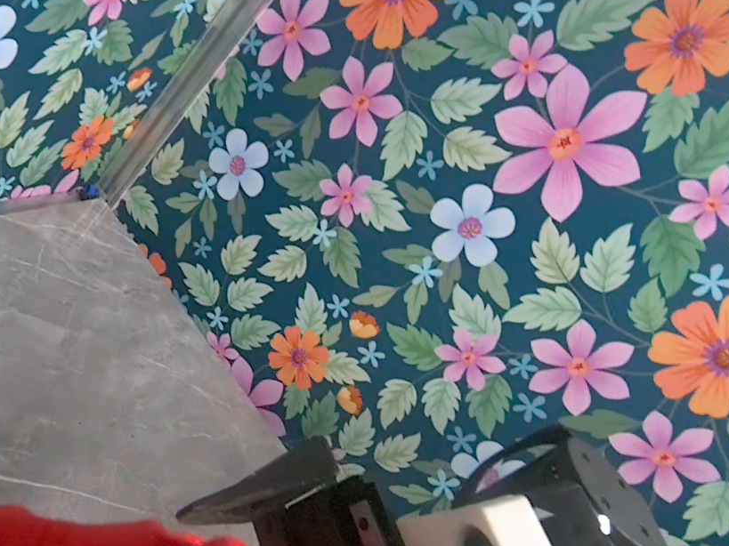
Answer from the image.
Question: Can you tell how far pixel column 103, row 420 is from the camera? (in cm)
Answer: It's 57.4 cm away.

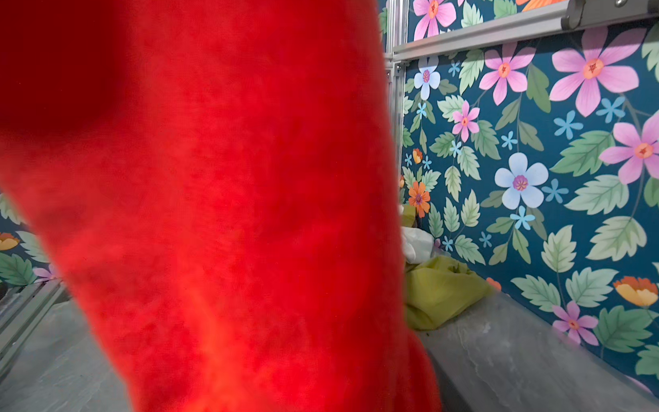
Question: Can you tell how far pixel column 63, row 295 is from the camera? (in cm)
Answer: It's 52.6 cm away.

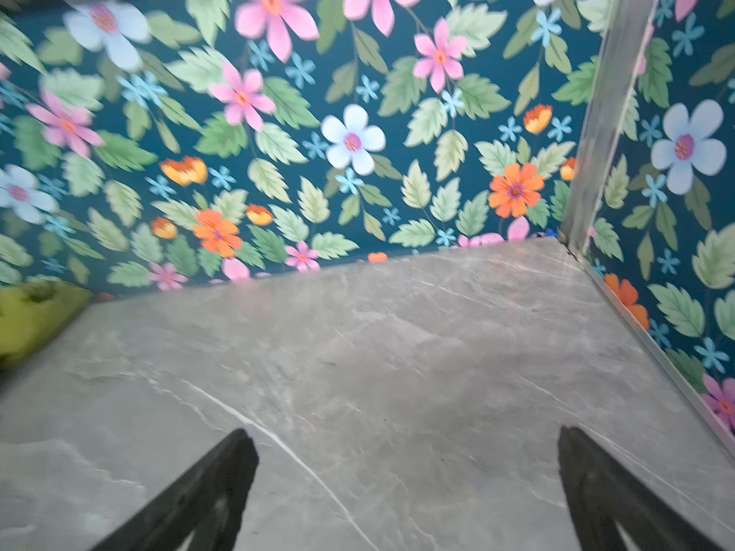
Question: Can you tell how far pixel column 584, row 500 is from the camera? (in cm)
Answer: It's 7.4 cm away.

